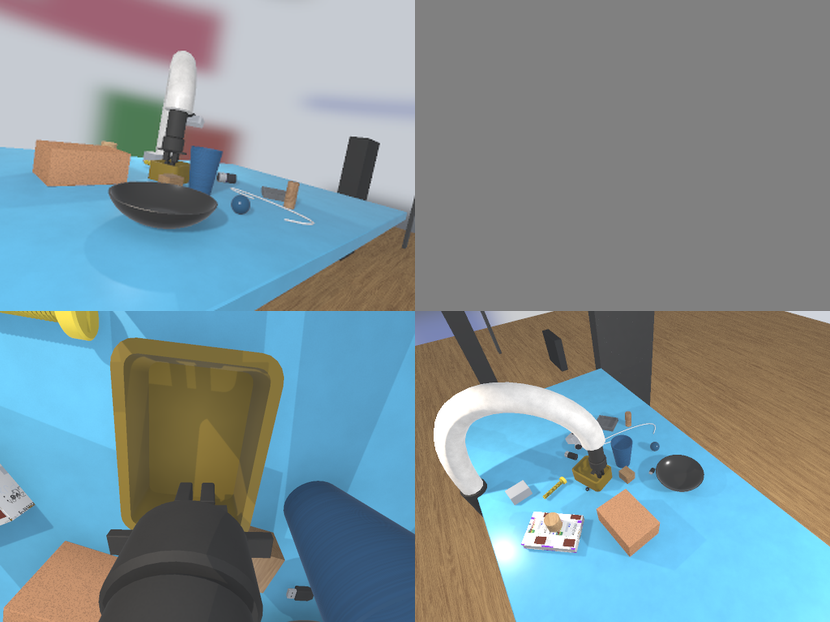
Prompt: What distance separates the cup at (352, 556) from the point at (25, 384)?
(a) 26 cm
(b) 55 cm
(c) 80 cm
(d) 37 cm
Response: (a)

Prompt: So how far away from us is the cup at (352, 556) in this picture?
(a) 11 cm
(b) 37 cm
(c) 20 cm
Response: (a)

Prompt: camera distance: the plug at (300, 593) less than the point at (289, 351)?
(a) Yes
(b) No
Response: (b)

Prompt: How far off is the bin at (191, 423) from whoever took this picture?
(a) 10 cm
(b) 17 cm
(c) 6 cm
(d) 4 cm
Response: (b)

